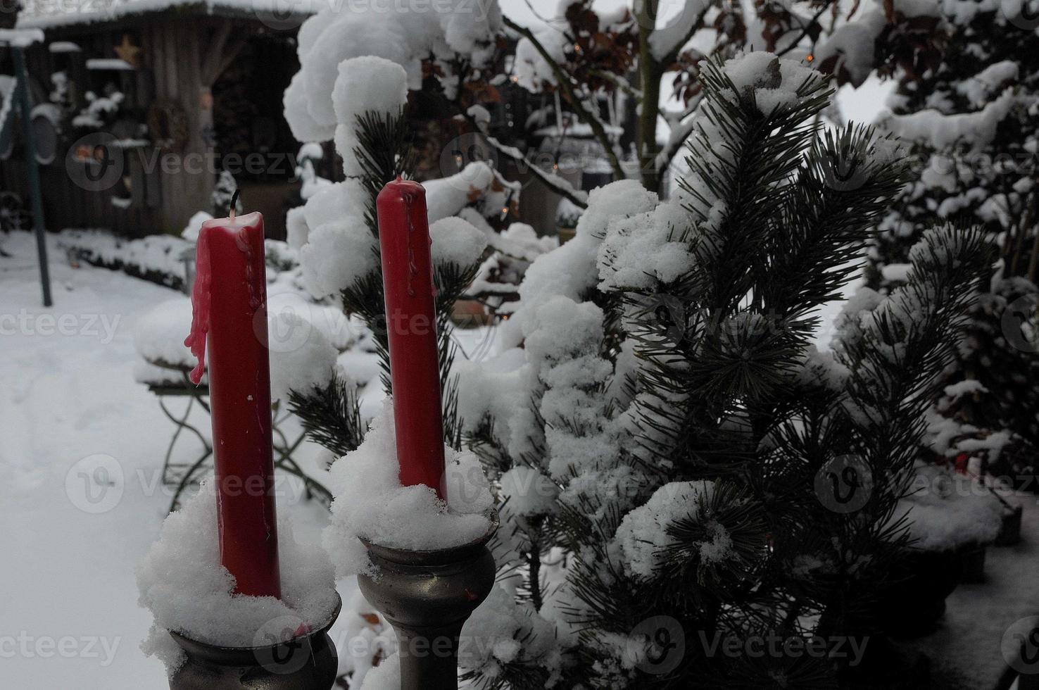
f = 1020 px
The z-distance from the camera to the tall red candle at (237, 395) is 651 millimeters.
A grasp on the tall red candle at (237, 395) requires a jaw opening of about 38 millimeters.
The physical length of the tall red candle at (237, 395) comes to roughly 239 millimeters.
